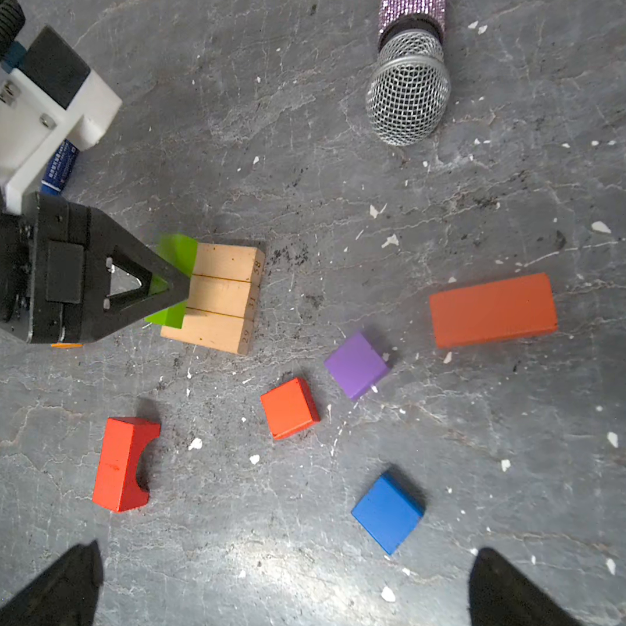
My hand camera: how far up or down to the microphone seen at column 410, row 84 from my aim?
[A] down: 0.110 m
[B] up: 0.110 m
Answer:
B
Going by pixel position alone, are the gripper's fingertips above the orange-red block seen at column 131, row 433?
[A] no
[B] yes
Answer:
A
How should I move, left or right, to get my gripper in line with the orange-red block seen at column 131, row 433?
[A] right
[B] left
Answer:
B
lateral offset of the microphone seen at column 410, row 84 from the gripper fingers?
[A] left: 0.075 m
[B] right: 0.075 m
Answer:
B
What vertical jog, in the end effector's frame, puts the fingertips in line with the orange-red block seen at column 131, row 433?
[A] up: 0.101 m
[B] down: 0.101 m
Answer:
B
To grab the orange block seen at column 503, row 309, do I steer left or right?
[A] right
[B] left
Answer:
A
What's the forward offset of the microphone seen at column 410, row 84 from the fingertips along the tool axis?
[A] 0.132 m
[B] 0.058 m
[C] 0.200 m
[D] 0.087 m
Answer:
C
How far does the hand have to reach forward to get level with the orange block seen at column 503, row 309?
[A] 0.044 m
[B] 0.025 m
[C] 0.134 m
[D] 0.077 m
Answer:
C
